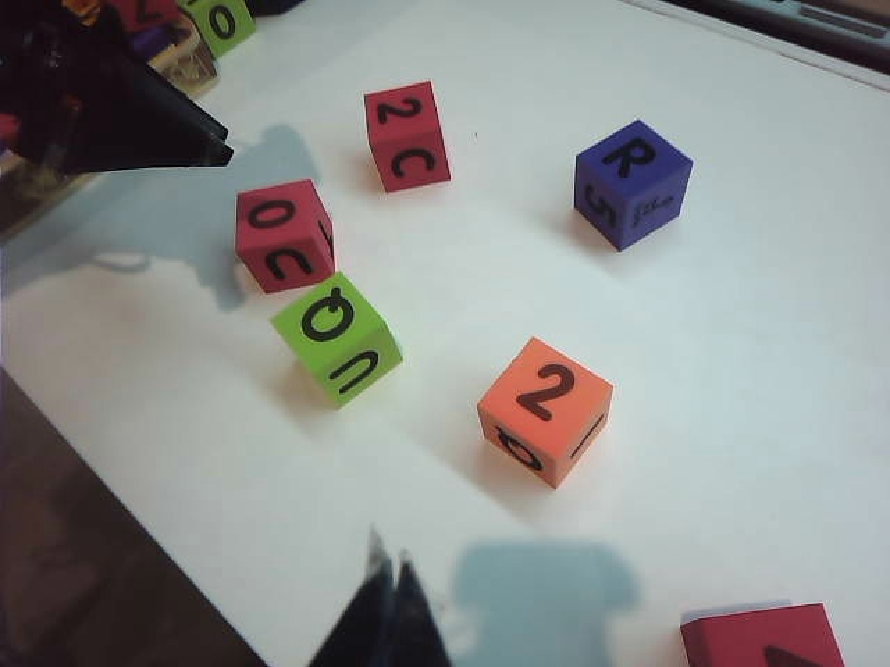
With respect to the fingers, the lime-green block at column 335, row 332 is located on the left.
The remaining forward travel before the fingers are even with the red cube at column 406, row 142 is 379 millimetres.
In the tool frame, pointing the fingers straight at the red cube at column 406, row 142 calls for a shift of 31 millimetres left and 36 millimetres down.
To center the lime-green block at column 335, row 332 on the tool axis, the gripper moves 63 millimetres left and 108 millimetres down.
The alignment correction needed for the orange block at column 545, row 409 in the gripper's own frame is 52 millimetres right and 120 millimetres down.
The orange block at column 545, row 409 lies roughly 232 millimetres from the fingertips.
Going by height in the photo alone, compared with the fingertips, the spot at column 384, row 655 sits lower.
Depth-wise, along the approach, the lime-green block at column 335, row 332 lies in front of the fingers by 245 millimetres.
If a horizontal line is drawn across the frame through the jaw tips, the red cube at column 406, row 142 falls above it.
